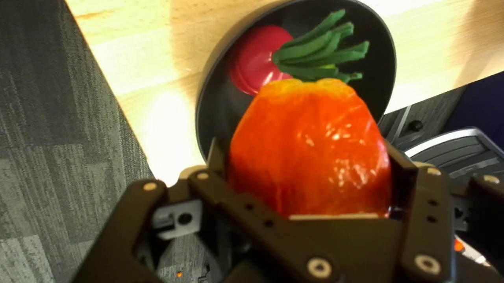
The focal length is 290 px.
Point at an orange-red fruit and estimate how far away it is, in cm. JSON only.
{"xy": [308, 159], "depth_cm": 11.6}
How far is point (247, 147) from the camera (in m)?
0.130
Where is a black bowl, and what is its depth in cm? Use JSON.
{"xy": [296, 15], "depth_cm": 23.0}
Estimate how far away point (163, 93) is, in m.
0.246
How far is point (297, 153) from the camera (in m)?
0.117
